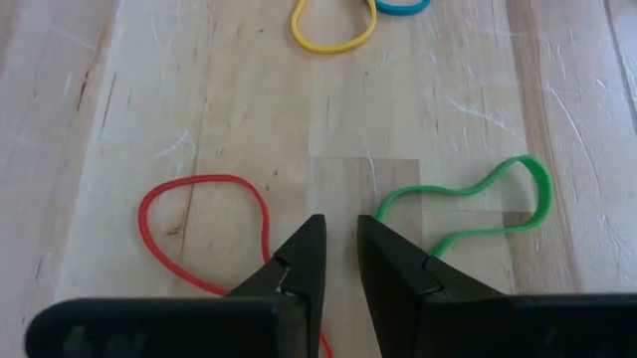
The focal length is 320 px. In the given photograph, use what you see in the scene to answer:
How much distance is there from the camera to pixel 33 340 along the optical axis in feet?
0.109

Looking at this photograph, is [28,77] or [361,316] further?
[28,77]

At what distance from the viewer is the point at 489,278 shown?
11.5 centimetres

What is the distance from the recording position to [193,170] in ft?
0.417

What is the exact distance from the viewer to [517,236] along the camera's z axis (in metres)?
0.118

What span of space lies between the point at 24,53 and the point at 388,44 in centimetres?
16.1

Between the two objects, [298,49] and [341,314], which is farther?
[298,49]

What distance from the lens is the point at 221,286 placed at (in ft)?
0.379

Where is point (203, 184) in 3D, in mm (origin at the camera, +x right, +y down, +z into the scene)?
(-44, 2, 126)

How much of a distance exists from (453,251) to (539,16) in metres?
0.114

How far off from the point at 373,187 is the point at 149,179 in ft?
0.287

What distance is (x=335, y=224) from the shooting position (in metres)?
0.121

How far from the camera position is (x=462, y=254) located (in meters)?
0.117

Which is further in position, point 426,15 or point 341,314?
point 426,15

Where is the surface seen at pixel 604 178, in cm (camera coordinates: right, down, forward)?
(11.1, 0.0, 12.3)

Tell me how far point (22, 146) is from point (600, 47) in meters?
0.247

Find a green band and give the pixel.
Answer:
(478, 203)

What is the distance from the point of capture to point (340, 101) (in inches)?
5.26
